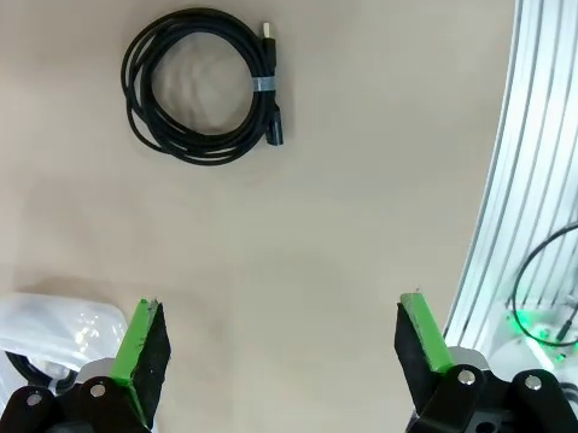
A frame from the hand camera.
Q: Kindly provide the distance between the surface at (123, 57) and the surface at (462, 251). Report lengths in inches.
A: ~14.3 inches
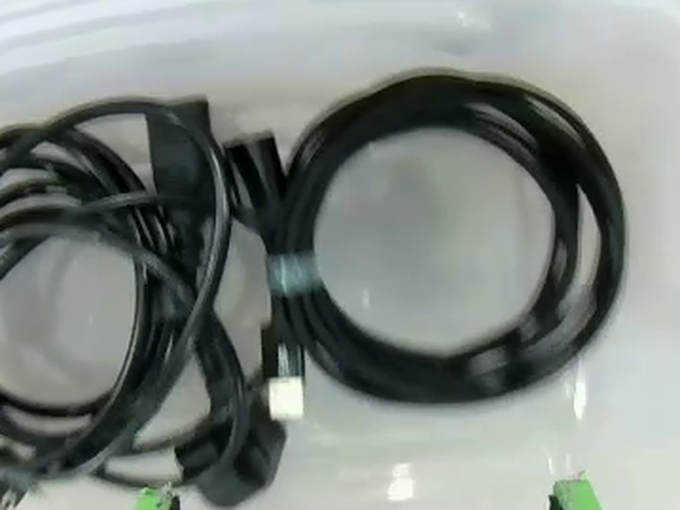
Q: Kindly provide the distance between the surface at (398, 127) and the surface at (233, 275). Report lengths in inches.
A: ~3.5 inches
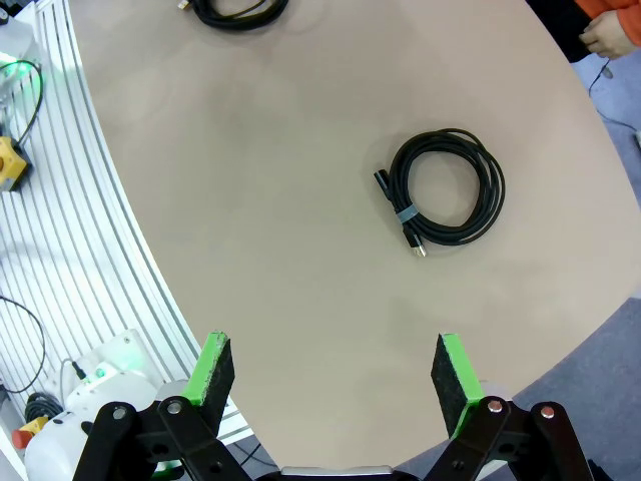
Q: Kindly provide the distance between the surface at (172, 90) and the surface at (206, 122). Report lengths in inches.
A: ~2.6 inches
